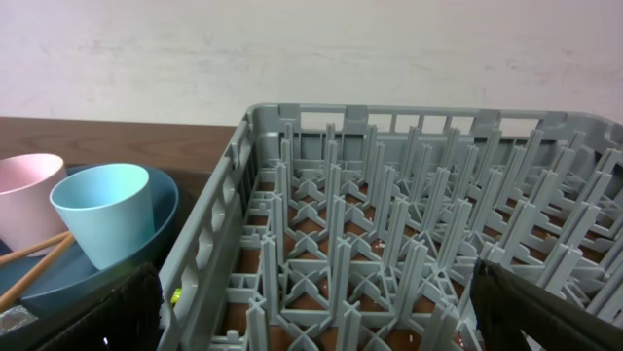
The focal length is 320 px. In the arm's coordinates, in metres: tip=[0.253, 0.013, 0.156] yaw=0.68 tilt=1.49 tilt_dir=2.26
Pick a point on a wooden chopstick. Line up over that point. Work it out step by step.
Wooden chopstick: pixel (24, 282)
Spot straight below the gripper: below the picture
Offset right in the picture ≈ -0.219 m
Offset up in the picture ≈ 0.100 m
Picture right, in the arm's axes = (cos(yaw), sin(yaw)) = (cos(0.68), sin(0.68)) = (0.778, 0.629)
Picture up, in the arm's axes = (-sin(yaw), cos(yaw)) = (-0.629, 0.778)
Move = offset right · picture right + offset up · picture up = -0.219 · (0.778, 0.629) + 0.100 · (-0.629, 0.778) = (-0.233, -0.060) m
Target = tip + move = (0.253, 0.013) + (-0.233, -0.060) = (0.020, -0.047) m
Length of the move = √((-0.233)² + (-0.060)²) = 0.241 m
Already lined up (within 0.02 m)? 0.241 ≥ 0.02, so no
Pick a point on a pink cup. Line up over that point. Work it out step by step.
Pink cup: pixel (31, 172)
Spot straight below the gripper: below the picture
Offset right in the picture ≈ -0.277 m
Offset up in the picture ≈ 0.202 m
Picture right, in the arm's axes = (cos(yaw), sin(yaw)) = (cos(0.68), sin(0.68)) = (0.778, 0.629)
Picture up, in the arm's axes = (-sin(yaw), cos(yaw)) = (-0.629, 0.778)
Move = offset right · picture right + offset up · picture up = -0.277 · (0.778, 0.629) + 0.202 · (-0.629, 0.778) = (-0.343, -0.017) m
Target = tip + move = (0.253, 0.013) + (-0.343, -0.017) = (-0.090, -0.004) m
Length of the move = √((-0.343)² + (-0.017)²) = 0.343 m
Already lined up (within 0.02 m)? 0.343 ≥ 0.02, so no
